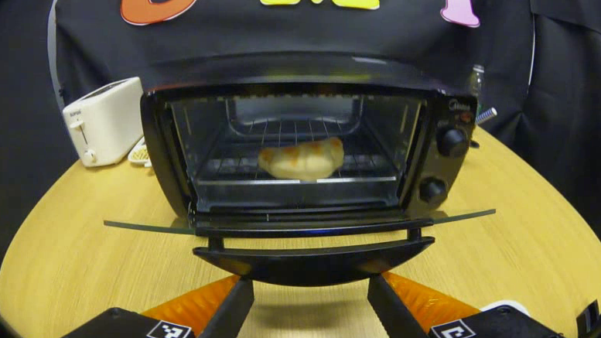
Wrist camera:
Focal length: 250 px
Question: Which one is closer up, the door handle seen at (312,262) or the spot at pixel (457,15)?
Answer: the door handle seen at (312,262)

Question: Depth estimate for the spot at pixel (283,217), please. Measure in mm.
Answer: 254 mm

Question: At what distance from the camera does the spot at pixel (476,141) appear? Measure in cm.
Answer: 46.1 cm

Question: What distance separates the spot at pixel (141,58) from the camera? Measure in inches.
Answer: 20.0 in

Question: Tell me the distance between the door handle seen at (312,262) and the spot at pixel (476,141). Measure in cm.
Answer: 54.4 cm

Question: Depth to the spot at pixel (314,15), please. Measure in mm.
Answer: 519 mm

